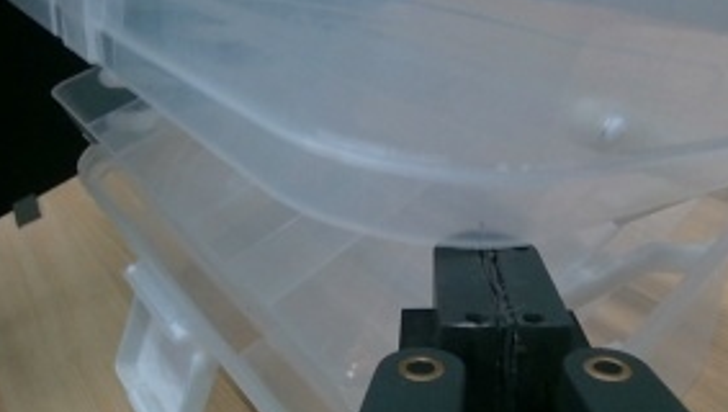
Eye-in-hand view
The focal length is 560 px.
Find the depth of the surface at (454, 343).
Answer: 7.9 centimetres.
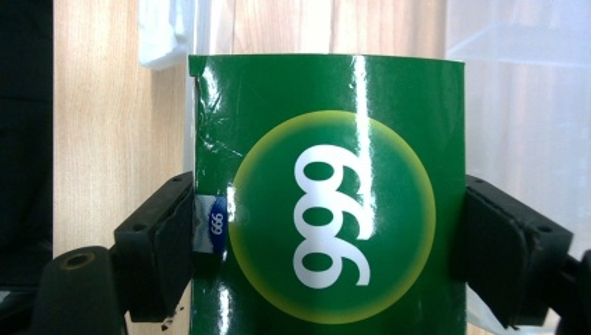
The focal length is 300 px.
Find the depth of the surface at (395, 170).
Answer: 7.7 centimetres.
